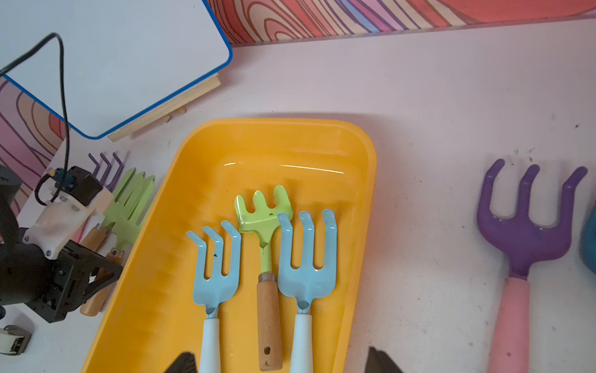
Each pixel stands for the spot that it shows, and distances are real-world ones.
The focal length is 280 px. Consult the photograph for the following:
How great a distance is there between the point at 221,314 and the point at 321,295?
12.0 cm

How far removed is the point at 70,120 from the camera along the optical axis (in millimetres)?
462

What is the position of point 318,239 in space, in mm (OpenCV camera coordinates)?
(23, 59, 320)

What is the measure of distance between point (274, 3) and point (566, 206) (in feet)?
1.572

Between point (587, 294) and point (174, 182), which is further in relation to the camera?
point (174, 182)

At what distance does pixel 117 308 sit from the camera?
0.948 feet

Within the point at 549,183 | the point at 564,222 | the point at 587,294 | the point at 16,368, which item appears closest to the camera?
the point at 587,294

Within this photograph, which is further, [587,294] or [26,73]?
[26,73]

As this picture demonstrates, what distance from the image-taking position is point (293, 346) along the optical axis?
0.264m

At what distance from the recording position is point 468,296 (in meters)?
0.261

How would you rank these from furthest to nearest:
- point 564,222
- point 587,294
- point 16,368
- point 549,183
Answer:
point 16,368
point 549,183
point 564,222
point 587,294

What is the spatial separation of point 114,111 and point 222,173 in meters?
0.235

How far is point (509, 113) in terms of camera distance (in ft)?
1.110

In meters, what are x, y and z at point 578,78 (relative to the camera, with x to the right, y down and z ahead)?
(0.316, -0.111, 0.337)

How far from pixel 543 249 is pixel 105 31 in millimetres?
566

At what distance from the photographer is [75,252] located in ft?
0.950

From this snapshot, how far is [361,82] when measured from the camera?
1.380ft

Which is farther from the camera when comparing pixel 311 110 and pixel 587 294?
pixel 311 110

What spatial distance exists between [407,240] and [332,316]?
0.361 feet

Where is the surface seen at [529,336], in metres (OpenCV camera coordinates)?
(0.198, 0.120, 0.237)

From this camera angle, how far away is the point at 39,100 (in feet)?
1.390

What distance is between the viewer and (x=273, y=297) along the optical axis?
0.284 meters

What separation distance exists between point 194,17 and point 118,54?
126 millimetres
